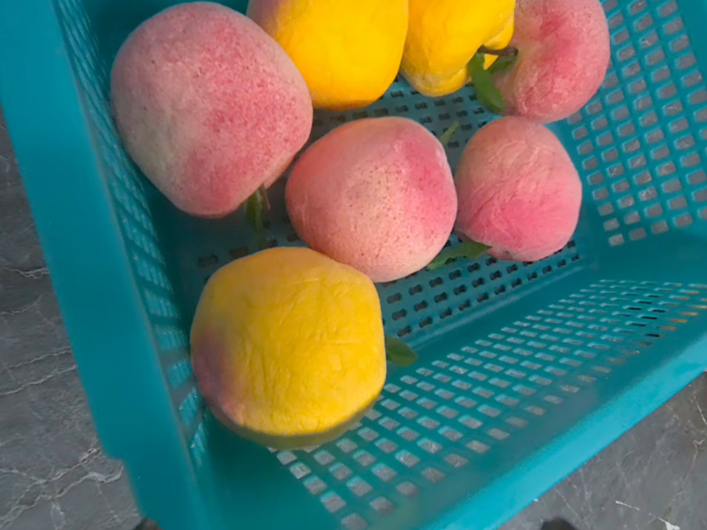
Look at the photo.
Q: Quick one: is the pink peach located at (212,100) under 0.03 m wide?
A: No.
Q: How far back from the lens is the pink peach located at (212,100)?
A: Roughly 16.2 cm.
